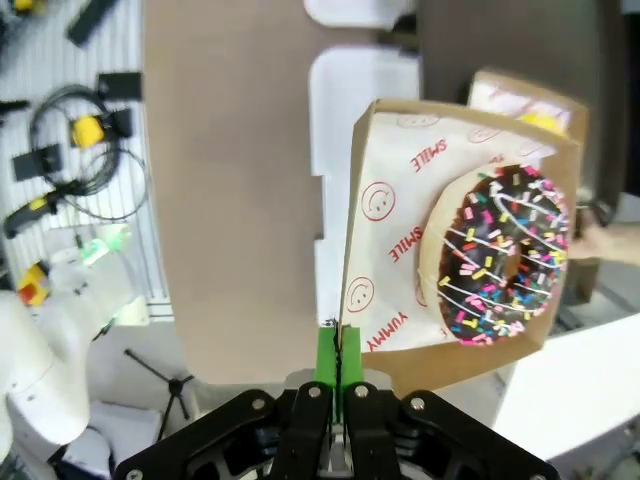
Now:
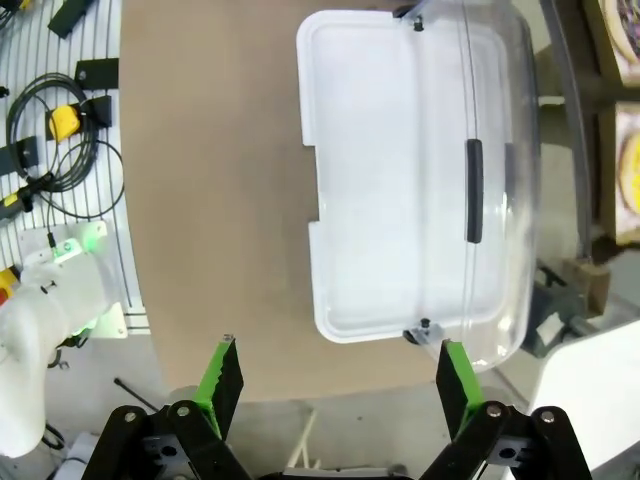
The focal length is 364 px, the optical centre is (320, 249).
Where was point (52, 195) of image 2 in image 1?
[76, 198]
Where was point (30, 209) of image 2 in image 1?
[55, 211]
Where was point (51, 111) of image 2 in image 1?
[73, 121]
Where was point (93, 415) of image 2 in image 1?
[107, 385]
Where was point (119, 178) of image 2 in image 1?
[141, 184]
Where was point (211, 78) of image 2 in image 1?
[230, 109]
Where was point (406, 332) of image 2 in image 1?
hidden
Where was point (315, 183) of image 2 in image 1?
[322, 205]
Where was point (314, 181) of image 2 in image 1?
[321, 203]
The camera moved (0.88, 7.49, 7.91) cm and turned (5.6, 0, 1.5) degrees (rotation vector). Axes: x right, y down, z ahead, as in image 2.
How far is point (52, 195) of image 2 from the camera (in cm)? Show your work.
In image 1: (76, 198)
Lens distortion: too large to triangulate
Depth by eye ~ 56.6 cm
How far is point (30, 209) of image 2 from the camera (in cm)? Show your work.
In image 1: (55, 211)
Lens distortion: too large to triangulate
Depth by eye ~ 54.1 cm
